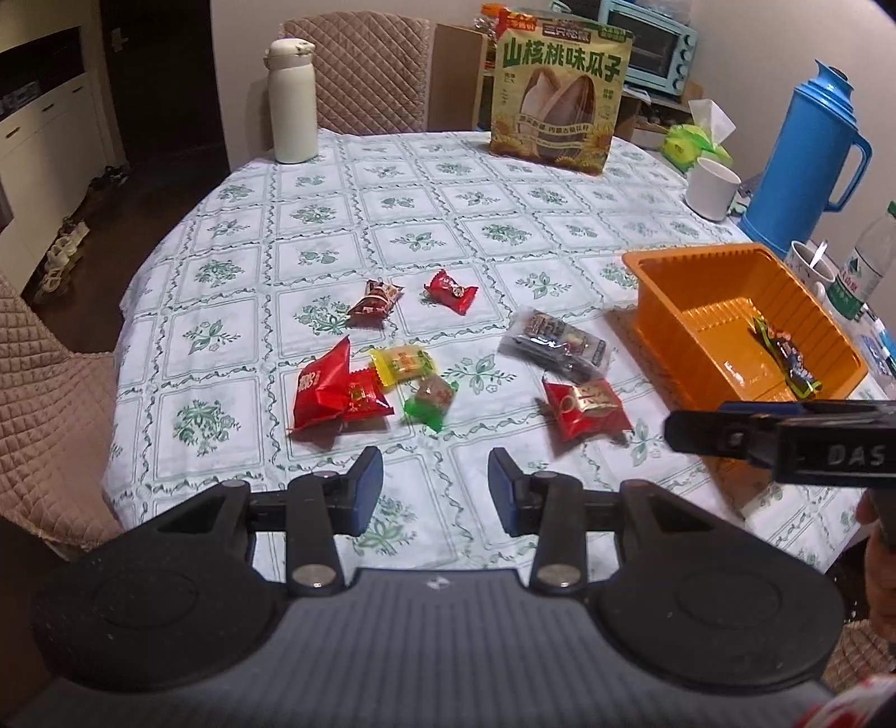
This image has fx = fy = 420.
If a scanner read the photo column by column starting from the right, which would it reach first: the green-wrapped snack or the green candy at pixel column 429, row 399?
the green-wrapped snack
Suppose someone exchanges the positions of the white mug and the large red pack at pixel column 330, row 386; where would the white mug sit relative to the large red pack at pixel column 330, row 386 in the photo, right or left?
left
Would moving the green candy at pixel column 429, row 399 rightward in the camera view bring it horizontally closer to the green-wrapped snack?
yes
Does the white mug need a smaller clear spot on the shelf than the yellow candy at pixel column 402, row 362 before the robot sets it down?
no
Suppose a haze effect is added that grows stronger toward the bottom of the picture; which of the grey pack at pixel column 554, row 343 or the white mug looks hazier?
the grey pack
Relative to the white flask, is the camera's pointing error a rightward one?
yes
